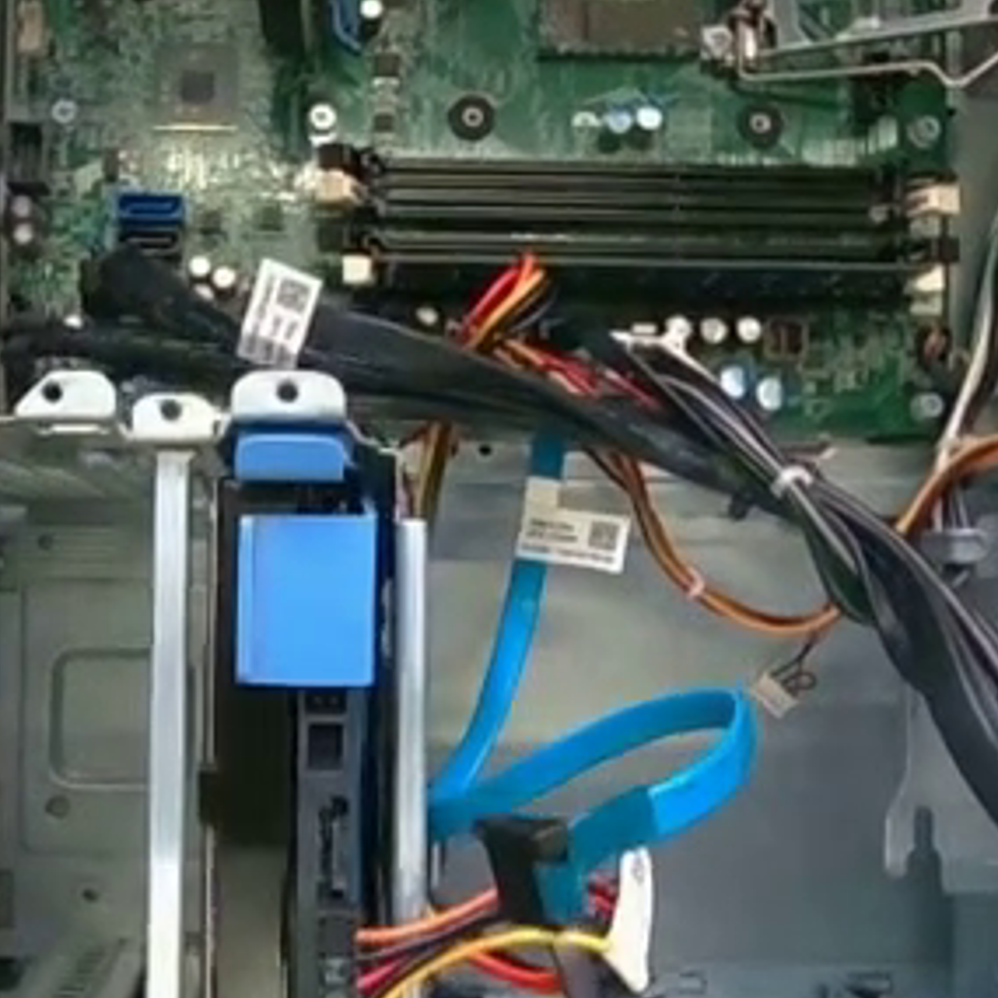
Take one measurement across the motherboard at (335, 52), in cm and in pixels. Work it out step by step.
True span ≈ 23.2 cm
Edge pixels: (13, 46), (933, 65)
Apparent span = √((933 - 13)² + (65 - 46)²) = 920 px
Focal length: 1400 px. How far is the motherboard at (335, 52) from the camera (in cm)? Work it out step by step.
Distance = focal length × true span / apparent span = 1400 × 23.2 / 920 = 35.3 cm
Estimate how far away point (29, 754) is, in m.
0.366
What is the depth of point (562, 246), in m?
0.354
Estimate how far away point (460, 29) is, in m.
0.361
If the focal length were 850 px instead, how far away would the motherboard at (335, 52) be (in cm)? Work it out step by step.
Distance = focal length × true span / apparent span = 850 × 23.2 / 920 = 21.4 cm
